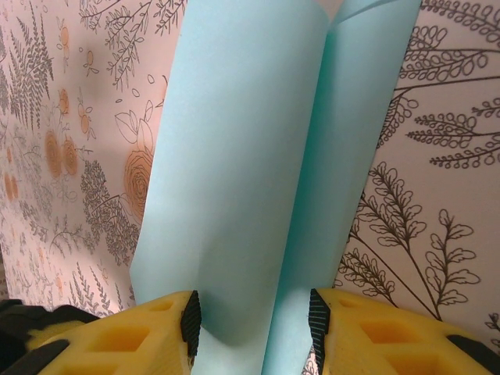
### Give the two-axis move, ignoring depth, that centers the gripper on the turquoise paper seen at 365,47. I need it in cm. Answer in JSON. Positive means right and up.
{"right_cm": 2.7, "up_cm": 7.1}

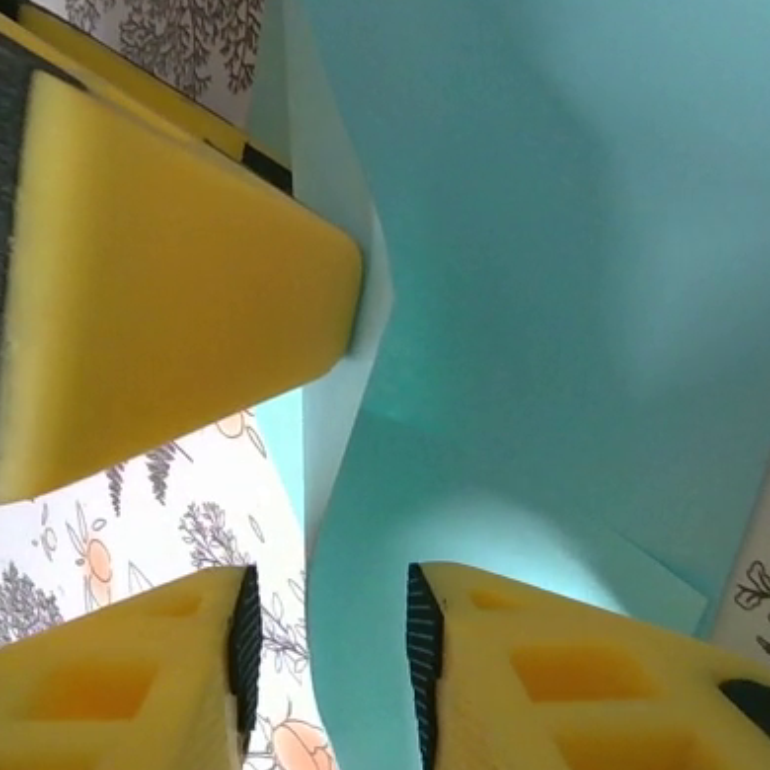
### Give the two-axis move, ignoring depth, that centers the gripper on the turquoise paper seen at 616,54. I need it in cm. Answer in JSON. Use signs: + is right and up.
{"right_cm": 3.4, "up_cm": 6.0}

